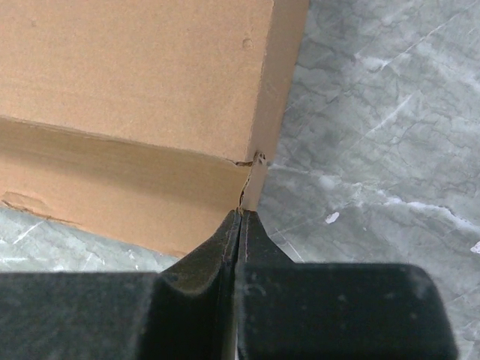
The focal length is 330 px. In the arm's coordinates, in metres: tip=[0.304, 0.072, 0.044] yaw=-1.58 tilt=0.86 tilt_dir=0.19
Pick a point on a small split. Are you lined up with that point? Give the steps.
Small split: pixel (251, 162)
Spot straight below the gripper: (261, 209)
Offset right in the image: about 0.008 m (as if seen from straight overhead; perspective puts the point's pixel left of the landing spot)
Offset up in the image: about 0.026 m
Image right, in the arm's axes = (cos(yaw), sin(yaw)) = (cos(-1.58), sin(-1.58)) = (-0.009, -1.000)
Image up, in the arm's axes = (-sin(yaw), cos(yaw)) = (1.000, -0.009)
Move = offset right * image right + offset up * image up = 0.008 * (-0.009, -1.000) + 0.026 * (1.000, -0.009) = (0.026, -0.008) m
Goal = tip + move = (0.304, 0.072) + (0.026, -0.008) = (0.330, 0.064) m
Length of the move = sqrt(0.026^2 + (-0.008)^2) = 0.027 m
Lined up (within 0.02 m)? 0.027 >= 0.02, so no
